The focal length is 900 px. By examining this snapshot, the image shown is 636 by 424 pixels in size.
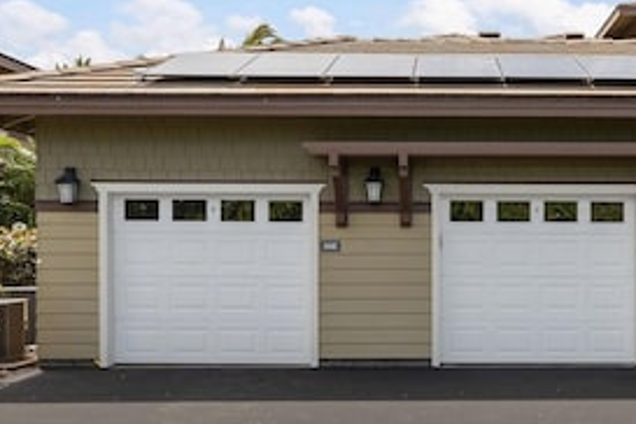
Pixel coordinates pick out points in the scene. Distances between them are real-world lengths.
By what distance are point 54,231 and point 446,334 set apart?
4.46 meters

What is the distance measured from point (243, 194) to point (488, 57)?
3.51m

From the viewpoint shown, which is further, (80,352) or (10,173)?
(10,173)

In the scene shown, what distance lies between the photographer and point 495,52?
39.4 feet

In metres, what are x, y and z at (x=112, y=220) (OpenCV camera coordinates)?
(-2.22, 0.07, 10.57)

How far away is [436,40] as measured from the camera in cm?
1344

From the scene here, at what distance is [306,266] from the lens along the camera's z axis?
33.7ft

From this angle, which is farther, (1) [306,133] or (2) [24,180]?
(2) [24,180]

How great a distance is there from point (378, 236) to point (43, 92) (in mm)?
3837

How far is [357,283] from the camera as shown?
10212 mm

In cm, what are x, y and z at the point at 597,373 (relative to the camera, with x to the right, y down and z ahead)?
(299, 175, 937)

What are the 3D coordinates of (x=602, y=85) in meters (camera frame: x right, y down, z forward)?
(3.16, -1.42, 9.62)

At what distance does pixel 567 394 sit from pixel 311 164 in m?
3.79

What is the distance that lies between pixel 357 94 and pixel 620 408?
4160mm

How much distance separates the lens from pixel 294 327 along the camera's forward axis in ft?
33.8

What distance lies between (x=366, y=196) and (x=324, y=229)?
59cm

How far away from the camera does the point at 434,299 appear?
32.8 ft

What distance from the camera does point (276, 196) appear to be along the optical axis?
10.3 meters

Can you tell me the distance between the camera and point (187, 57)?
457 inches

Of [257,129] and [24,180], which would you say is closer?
[257,129]

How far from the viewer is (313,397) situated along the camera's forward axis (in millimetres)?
8701
